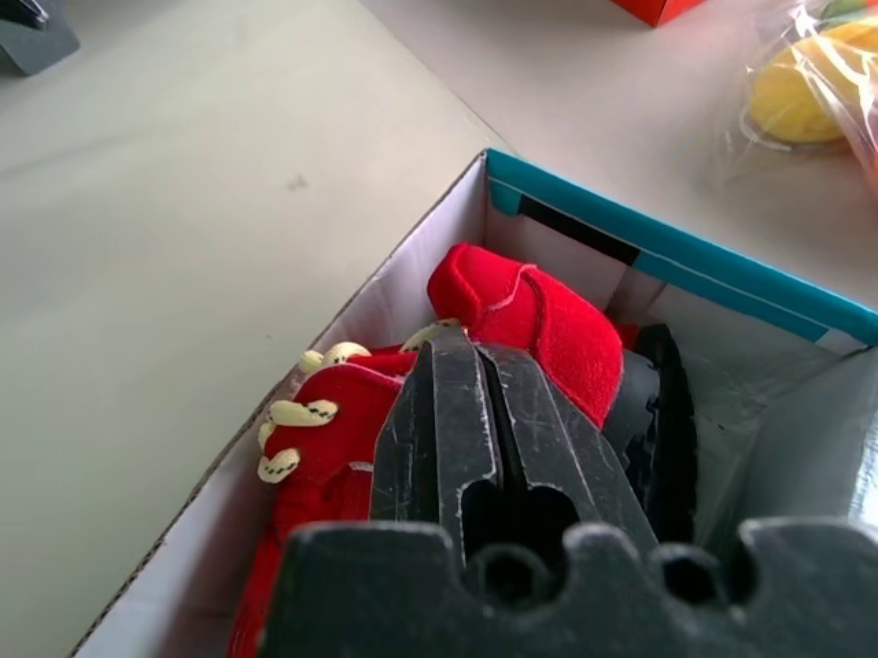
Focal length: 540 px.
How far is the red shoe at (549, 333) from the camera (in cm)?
13.9
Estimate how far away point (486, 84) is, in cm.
32.1
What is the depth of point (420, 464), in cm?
6.5
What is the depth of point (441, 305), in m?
0.145
